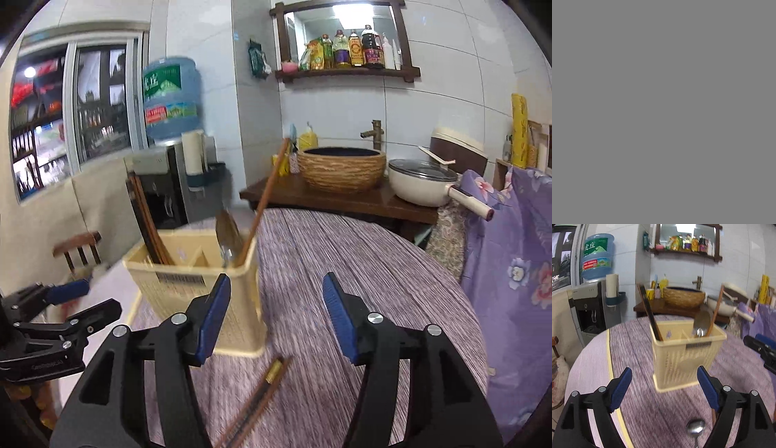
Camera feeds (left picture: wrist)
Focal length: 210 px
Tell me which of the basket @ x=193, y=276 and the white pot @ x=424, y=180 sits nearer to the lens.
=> The basket.
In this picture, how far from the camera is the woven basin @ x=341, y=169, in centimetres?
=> Approximately 69.8 cm.
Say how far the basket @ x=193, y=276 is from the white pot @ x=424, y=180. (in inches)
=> Approximately 26.6 in.
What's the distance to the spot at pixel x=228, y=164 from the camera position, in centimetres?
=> Approximately 94.7 cm.
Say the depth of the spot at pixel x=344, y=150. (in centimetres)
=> Approximately 97.3 cm.
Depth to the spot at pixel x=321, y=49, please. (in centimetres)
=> Approximately 77.5 cm.
